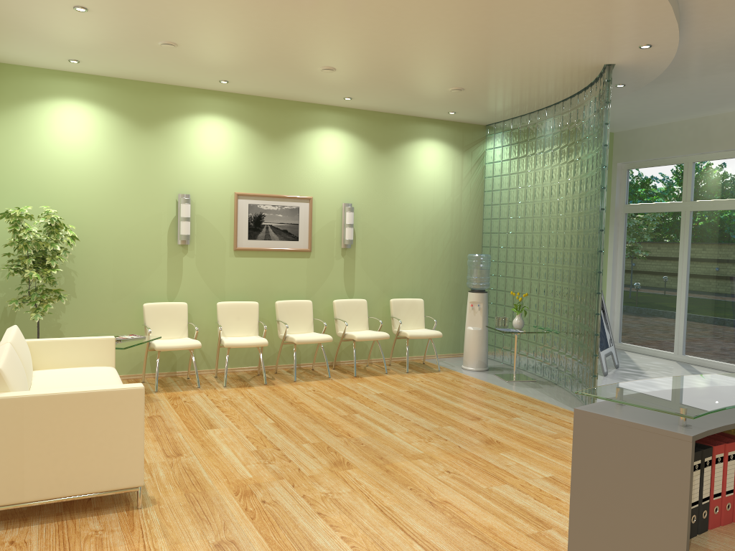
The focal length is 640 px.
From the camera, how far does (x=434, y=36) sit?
5280 mm

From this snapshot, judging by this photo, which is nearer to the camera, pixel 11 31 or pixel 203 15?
pixel 203 15

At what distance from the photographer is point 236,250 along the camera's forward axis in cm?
768

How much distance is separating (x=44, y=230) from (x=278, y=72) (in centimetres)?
282

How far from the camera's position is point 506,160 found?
28.7 feet

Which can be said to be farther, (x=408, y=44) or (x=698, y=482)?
(x=408, y=44)

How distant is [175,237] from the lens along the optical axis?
735 cm

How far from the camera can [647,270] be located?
9.88 meters

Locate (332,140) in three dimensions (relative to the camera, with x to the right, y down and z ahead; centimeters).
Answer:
(-45, -172, 814)

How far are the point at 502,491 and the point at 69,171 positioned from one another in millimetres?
5479

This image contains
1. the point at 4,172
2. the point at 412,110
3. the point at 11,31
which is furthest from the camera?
the point at 412,110

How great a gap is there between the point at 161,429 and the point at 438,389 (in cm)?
307

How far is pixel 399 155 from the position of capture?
28.2 ft

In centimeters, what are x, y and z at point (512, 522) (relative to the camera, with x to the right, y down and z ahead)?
(85, 146, 376)

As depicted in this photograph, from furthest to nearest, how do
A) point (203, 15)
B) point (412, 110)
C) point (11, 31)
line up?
point (412, 110), point (11, 31), point (203, 15)

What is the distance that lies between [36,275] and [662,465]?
18.8ft

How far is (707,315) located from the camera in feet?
29.4

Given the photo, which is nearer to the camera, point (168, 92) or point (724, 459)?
point (724, 459)

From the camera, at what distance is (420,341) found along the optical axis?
891 centimetres

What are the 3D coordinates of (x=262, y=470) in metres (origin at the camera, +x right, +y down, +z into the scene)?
(-0.74, 1.38, 4.50)

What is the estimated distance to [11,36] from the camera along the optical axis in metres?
5.60

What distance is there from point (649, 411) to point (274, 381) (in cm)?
556

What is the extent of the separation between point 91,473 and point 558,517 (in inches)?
109
